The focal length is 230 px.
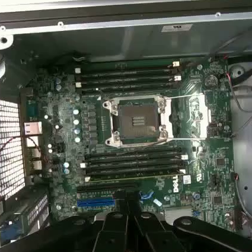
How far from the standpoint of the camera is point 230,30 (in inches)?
9.78

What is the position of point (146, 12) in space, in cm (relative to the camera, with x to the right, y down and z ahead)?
(1.7, -9.9, 20.4)

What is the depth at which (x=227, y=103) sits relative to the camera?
362 mm

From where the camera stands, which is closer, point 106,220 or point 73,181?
point 106,220

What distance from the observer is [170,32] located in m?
0.258

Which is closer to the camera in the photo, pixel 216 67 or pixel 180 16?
pixel 180 16

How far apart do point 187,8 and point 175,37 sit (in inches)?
2.66

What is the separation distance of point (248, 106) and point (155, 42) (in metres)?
0.194

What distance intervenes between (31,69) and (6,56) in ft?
0.247

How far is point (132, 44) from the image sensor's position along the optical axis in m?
0.282

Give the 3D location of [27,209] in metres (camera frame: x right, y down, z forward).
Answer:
(-0.111, 0.094, 0.254)

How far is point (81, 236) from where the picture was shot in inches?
3.72

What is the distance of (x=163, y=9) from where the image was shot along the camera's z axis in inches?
8.08

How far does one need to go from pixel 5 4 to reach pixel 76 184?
24.8 centimetres

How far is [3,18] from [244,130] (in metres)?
0.360

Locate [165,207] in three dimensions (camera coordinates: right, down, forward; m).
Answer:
(0.060, 0.125, 0.357)

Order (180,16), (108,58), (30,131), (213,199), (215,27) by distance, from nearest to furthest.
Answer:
(180,16) → (215,27) → (30,131) → (108,58) → (213,199)

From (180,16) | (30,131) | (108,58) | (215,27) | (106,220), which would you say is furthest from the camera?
(108,58)

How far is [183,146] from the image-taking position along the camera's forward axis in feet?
1.175

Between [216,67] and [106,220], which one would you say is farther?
[216,67]

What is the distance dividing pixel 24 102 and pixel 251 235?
15.64 inches

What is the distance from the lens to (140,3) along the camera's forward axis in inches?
7.98

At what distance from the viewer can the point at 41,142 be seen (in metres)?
0.329
